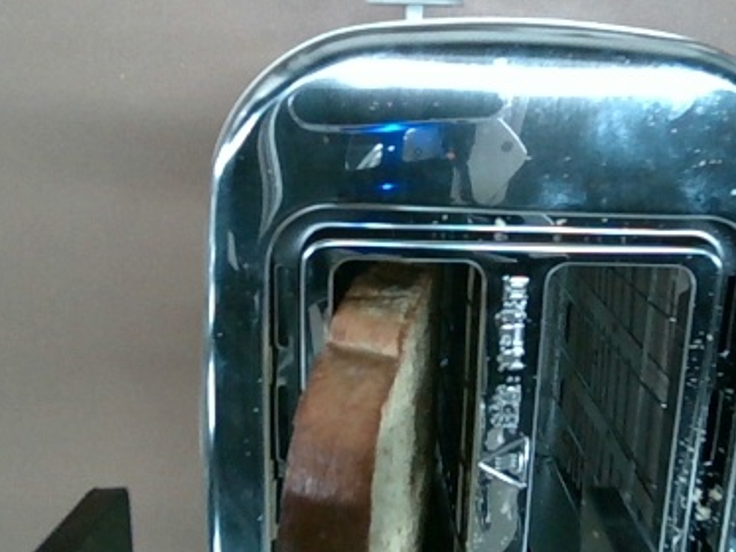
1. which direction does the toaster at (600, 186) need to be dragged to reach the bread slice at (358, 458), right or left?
left
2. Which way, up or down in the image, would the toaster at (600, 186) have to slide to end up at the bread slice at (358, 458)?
down
